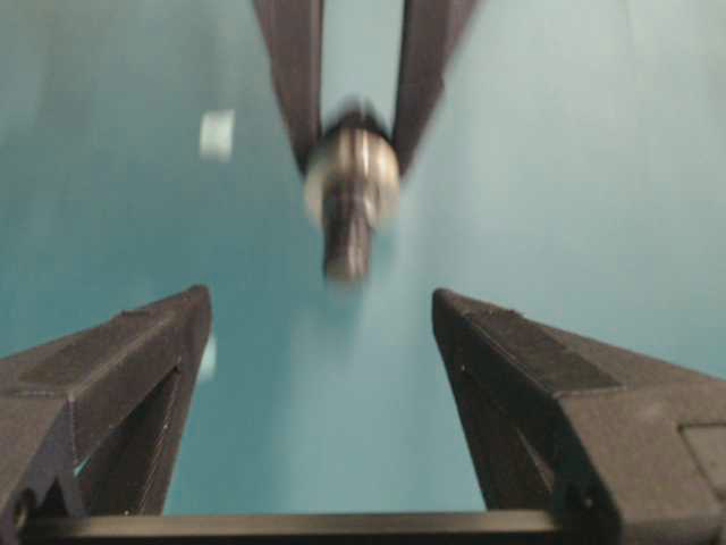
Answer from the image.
What's the depth to the blurred shaft at <351, 215>? Report lengths in cm. Tell me briefly. Answer: Estimated at 17 cm.
Depth estimate for point <276, 276>, please. Report lengths in cm. Tell me briefly. Answer: About 27 cm from the camera.
Determine whether point <241, 402> is positioned farther from the camera than point <446, 56>. Answer: Yes.
Less than 20 cm between the lens and point <592, 131>? Answer: No.
How much distance lies between the blurred shaft at <351, 215> and point <241, 402>, point to point? Report lengths in cm. Tell me briefly. Answer: roughly 11 cm
What's the spatial distance between point <446, 56> and point <276, 276>? Report lengths in cm. Tell me briefly. Answer: I get 13 cm.
